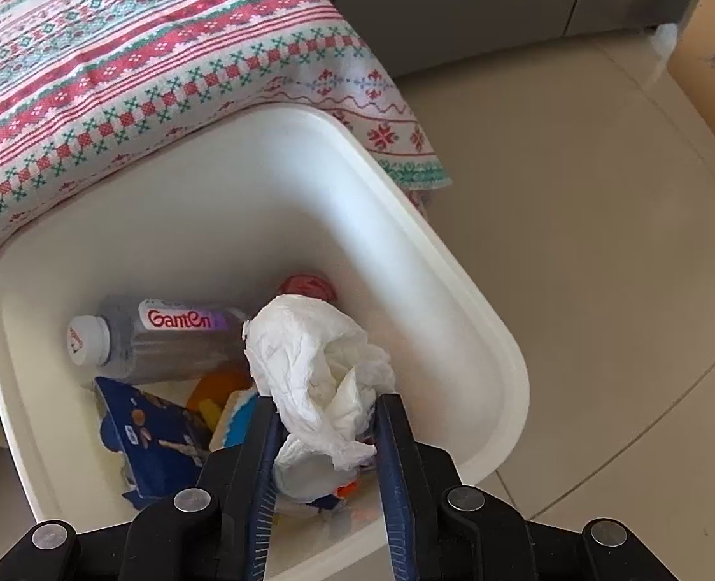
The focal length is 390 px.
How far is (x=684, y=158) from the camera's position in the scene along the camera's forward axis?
1.989 feet

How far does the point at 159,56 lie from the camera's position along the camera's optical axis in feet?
0.66

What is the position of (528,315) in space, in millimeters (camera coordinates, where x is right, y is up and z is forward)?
(185, -28, 459)

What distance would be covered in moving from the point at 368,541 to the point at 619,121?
2.395ft

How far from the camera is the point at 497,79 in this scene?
607 millimetres

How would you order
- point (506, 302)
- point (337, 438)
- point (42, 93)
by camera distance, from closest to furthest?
point (337, 438) → point (42, 93) → point (506, 302)

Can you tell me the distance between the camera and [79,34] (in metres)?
0.22

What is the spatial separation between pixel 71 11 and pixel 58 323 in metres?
0.23

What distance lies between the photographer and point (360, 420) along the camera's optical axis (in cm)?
10.8

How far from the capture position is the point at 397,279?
25.5 cm

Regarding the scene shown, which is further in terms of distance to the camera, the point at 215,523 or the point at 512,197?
the point at 512,197

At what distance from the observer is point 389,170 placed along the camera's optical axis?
274mm

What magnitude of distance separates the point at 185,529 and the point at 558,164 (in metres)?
0.61

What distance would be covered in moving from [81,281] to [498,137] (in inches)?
20.41

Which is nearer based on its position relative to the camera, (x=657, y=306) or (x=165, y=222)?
(x=165, y=222)

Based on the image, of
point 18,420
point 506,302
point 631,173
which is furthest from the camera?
point 631,173

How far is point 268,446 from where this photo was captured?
0.10 m

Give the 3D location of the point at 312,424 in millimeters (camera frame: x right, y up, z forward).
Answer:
(-10, -32, 103)

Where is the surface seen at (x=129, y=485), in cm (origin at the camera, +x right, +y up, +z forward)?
(-13.7, -12.1, 23.2)

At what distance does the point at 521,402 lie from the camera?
0.613 feet

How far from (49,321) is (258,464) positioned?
22.5 cm

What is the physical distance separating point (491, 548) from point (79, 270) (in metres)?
0.27

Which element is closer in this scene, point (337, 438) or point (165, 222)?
point (337, 438)
